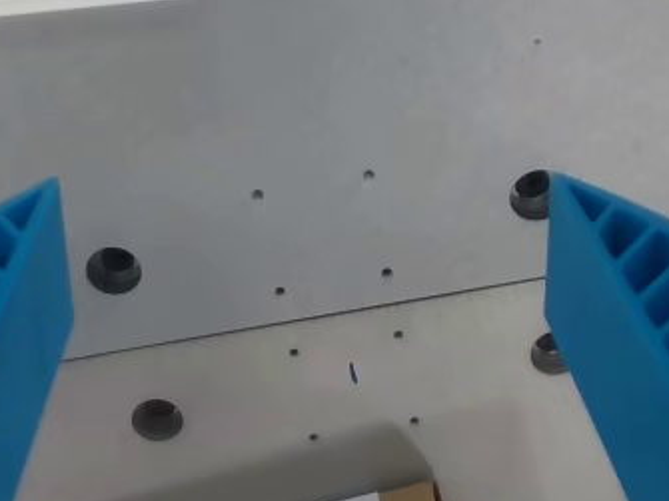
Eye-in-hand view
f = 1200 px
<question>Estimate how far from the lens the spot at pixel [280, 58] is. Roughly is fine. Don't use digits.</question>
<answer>thirty-six centimetres</answer>
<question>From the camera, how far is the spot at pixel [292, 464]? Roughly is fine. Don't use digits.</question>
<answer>forty-four centimetres</answer>
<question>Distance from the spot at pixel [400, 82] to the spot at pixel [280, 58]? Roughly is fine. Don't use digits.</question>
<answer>four centimetres</answer>
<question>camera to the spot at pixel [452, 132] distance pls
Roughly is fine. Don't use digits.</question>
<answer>thirty-eight centimetres</answer>
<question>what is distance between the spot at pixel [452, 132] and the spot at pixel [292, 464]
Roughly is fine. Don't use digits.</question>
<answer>fourteen centimetres</answer>
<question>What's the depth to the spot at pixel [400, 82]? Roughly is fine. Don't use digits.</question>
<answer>thirty-seven centimetres</answer>
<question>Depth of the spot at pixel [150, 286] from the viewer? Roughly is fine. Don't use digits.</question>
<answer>forty centimetres</answer>
